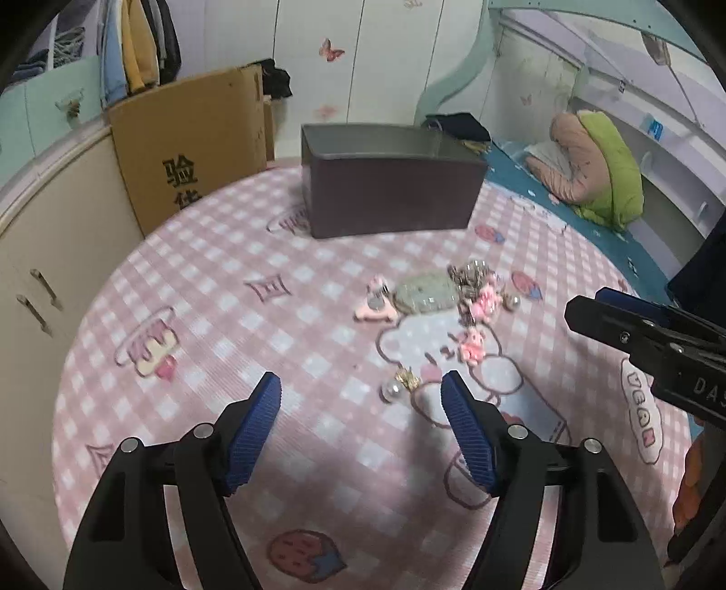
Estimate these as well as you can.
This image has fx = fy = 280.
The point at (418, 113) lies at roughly 128.9 cm from the camera.
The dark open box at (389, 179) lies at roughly 18.7 cm from the camera.
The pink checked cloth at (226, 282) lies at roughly 17.7 cm from the camera.
